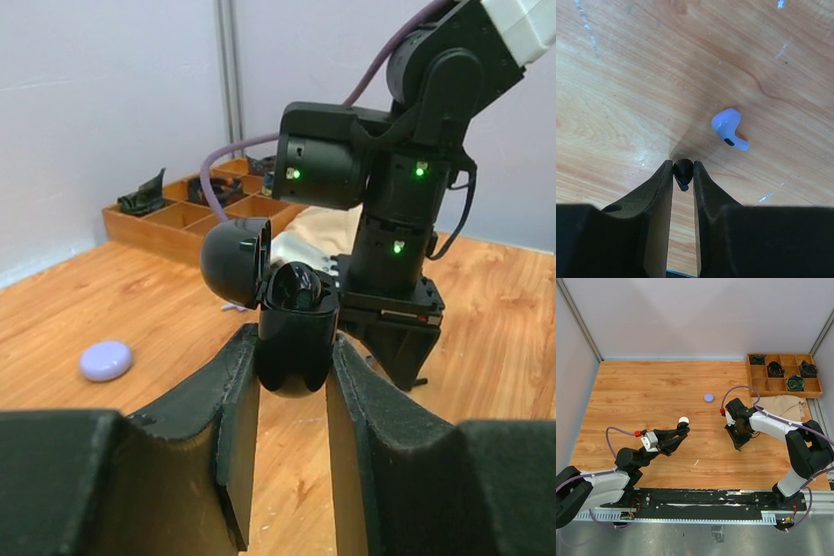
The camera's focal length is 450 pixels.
Which of these is closer to the viewer: the black earbud at column 301, row 285 or the spot at pixel column 165, row 302?

The black earbud at column 301, row 285

Which of these is closer to the viewer: the spot at pixel column 172, row 343 or the open black charging case at column 295, row 336?

The open black charging case at column 295, row 336

Which of these is closer to the viewer: the spot at pixel column 223, row 451 or the spot at pixel column 379, row 298?

The spot at pixel column 223, row 451

Which of these is closer to the viewer: the spot at pixel column 328, row 181 or the spot at pixel column 187, row 297?

The spot at pixel column 328, row 181

Camera distance of the spot at pixel column 354, row 480?

6.9 cm

How far are the black earbud at column 301, row 285 and the open black charging case at column 295, row 336 from each other?

1.4 cm

